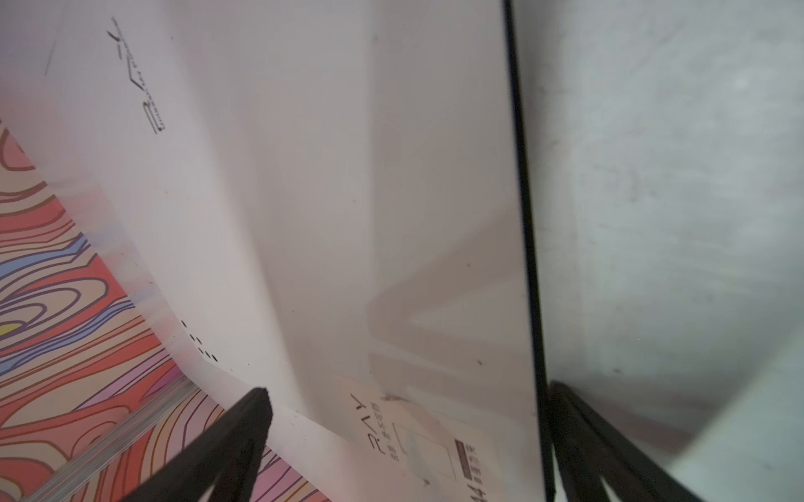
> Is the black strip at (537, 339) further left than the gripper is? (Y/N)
N.
